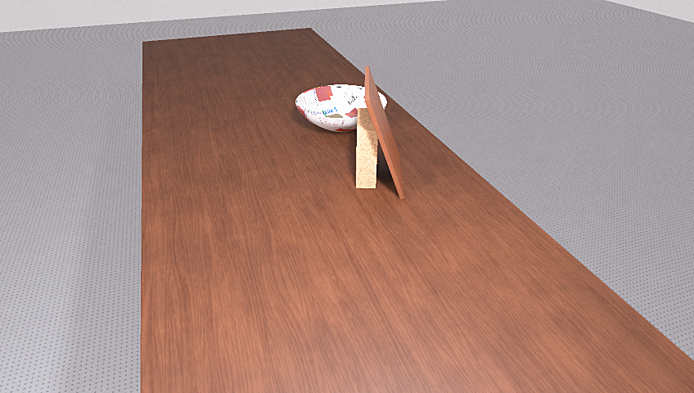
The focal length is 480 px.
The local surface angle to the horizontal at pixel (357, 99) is 45°.
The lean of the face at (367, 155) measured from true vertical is 0°.
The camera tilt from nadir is 57°.
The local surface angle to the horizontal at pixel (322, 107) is 37°.
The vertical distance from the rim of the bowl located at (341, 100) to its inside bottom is 4 cm.
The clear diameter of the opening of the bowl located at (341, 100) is 17 cm.
